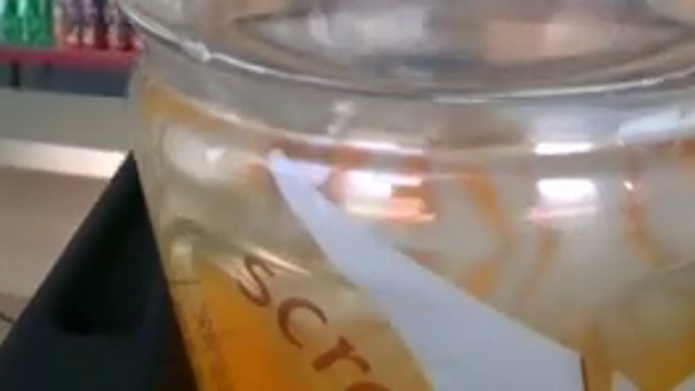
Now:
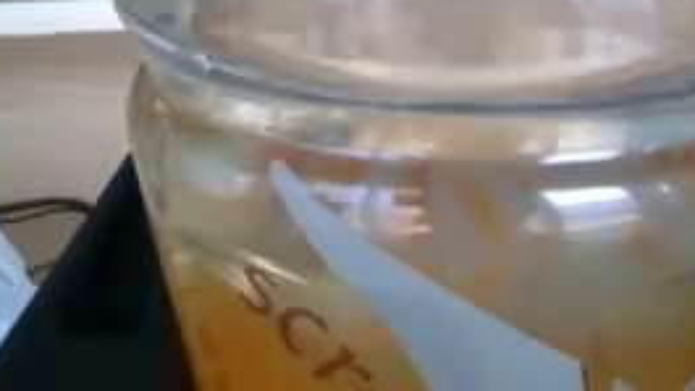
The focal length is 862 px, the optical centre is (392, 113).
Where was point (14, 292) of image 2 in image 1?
out of view
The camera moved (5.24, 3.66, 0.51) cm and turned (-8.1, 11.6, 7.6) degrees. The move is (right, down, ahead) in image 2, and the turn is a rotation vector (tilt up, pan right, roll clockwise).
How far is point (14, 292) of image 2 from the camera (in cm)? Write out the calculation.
Same point in image 1: out of view, so can't triangulate
Depth ~ 36.9 cm
